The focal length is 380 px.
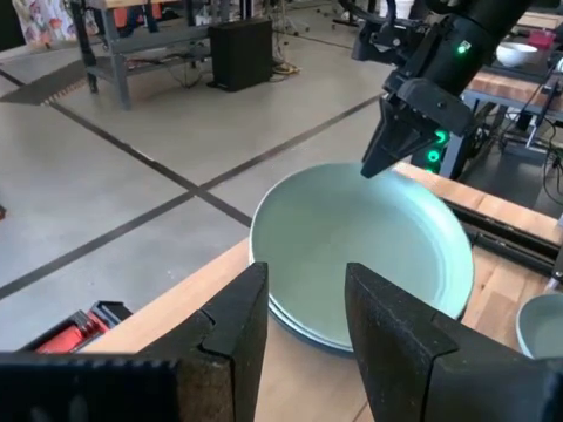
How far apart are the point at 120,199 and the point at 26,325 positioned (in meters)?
0.93

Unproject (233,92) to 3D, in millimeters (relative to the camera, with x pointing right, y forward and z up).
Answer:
(-478, 3807, 1192)

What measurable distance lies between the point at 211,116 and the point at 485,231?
295.4 centimetres

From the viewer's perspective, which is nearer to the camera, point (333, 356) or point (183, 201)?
point (333, 356)

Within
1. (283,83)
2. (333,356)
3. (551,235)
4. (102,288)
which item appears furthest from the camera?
(283,83)

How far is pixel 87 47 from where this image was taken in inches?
135.31

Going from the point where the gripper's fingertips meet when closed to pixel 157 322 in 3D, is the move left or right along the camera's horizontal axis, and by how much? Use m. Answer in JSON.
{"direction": "left", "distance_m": 0.117}

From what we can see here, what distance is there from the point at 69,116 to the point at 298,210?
3.48 m

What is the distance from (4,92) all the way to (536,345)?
4531mm

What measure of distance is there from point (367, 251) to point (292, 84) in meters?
3.97

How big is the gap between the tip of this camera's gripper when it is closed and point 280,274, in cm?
23.4

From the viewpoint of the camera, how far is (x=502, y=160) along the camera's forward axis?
8.321ft

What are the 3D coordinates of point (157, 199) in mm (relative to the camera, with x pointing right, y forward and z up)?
(-750, 2290, 67)

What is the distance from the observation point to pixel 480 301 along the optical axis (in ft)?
1.84

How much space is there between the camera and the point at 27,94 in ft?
11.73

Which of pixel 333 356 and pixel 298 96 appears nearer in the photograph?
pixel 333 356

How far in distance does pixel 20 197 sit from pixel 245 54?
2406mm

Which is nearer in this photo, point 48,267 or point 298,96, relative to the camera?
point 48,267

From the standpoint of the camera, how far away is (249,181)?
8.259 feet

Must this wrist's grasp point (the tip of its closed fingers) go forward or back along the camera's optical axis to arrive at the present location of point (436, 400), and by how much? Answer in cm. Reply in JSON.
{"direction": "back", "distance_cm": 5.1}

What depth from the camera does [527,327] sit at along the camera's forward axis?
51.4cm

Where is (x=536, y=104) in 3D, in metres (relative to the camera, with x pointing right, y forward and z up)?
(0.957, 1.428, 0.399)

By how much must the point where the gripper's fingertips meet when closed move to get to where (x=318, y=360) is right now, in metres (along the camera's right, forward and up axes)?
(0.021, 0.197, -0.101)

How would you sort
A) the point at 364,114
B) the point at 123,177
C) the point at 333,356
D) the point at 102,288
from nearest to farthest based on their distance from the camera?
1. the point at 333,356
2. the point at 102,288
3. the point at 123,177
4. the point at 364,114

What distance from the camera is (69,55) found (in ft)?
15.20

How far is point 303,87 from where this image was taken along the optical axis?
13.238 ft

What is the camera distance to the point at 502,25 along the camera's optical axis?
316 millimetres
